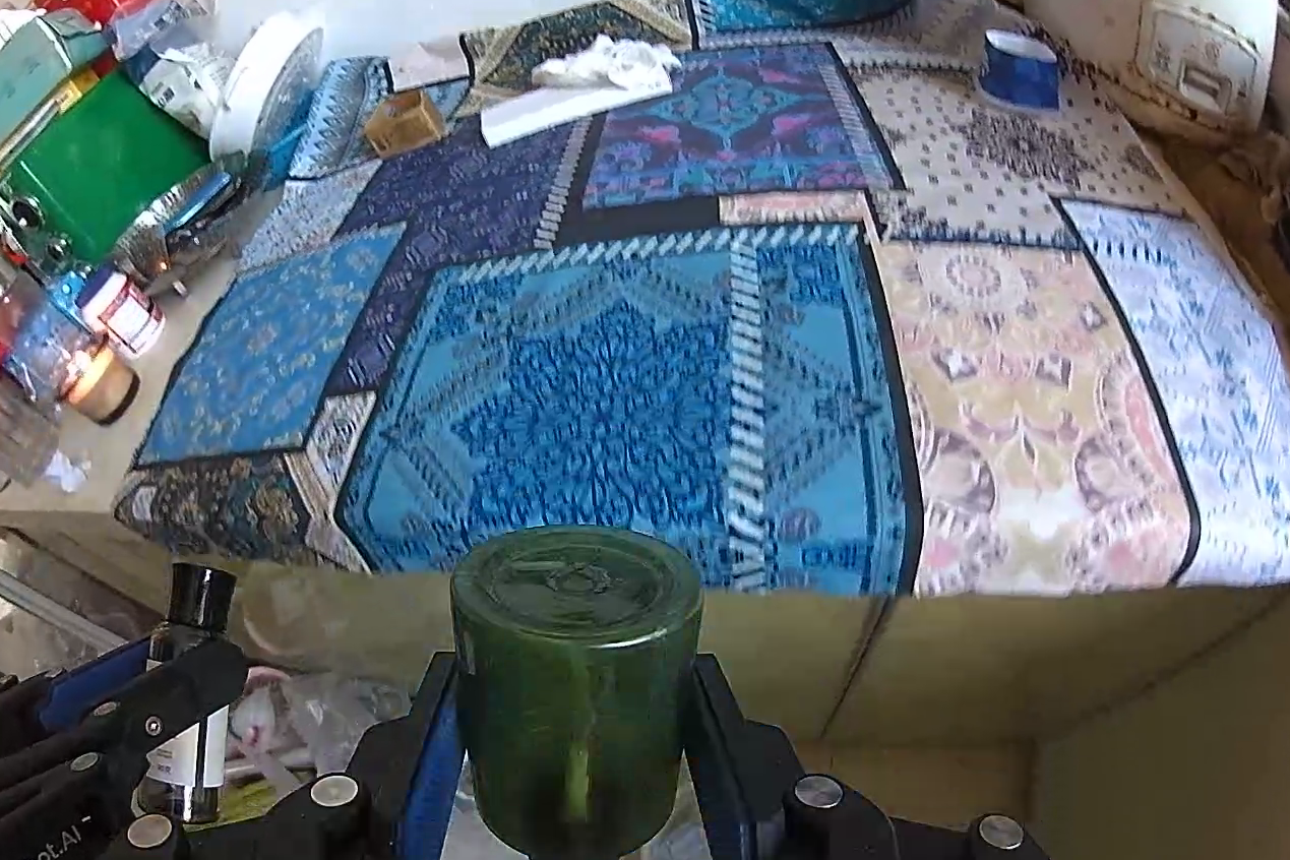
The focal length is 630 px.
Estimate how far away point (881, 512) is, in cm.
20.3
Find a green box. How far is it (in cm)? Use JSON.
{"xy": [98, 162], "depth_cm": 43.0}
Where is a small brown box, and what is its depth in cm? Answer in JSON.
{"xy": [404, 120], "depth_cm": 44.6}
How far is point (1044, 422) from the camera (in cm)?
19.9
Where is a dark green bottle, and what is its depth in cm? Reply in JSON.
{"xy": [574, 690], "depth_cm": 9.1}
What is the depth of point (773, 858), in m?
0.067
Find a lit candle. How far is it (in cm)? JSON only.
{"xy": [104, 381], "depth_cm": 41.9}
